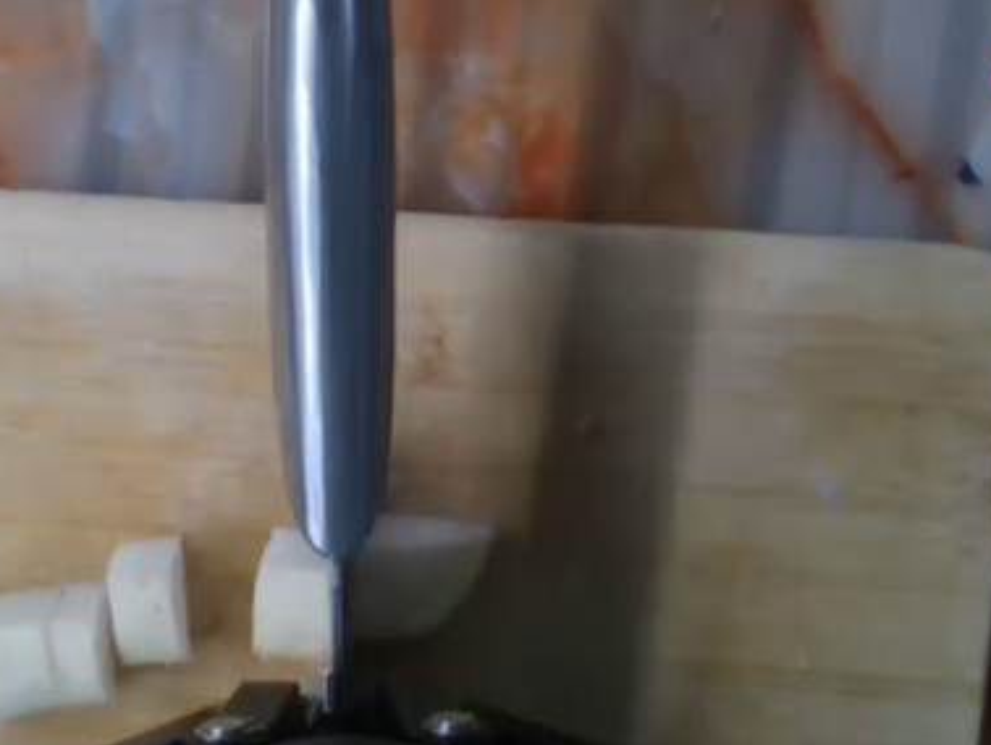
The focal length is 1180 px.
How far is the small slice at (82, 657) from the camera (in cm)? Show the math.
Actual size ≈ 2.5 cm
Endpoints: (73, 585), (88, 702)
Size in the image = √((88 − 73)² + (702 − 585)²) = 118 px
Depth = focal length × actual size / size in the image = 1180 × 2.5 / 118 = 25.0 cm
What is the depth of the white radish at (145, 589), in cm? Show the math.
Actual size ≈ 2.7 cm
Endpoints: (142, 540), (151, 663)
Size in the image = √((151 − 142)² + (663 − 540)²) = 123 px
Depth = focal length × actual size / size in the image = 1180 × 2.7 / 123 = 25.9 cm
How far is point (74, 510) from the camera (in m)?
0.278
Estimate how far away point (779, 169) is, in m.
0.280
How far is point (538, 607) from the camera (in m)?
0.273
